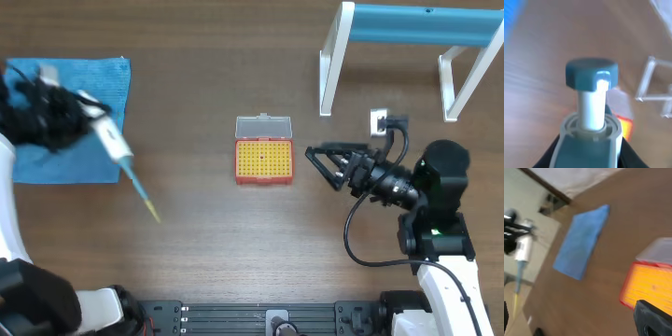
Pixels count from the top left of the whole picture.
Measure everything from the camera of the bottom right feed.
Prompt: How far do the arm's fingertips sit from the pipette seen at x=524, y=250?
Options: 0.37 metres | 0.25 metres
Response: 0.37 metres

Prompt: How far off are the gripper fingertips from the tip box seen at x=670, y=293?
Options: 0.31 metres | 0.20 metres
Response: 0.20 metres

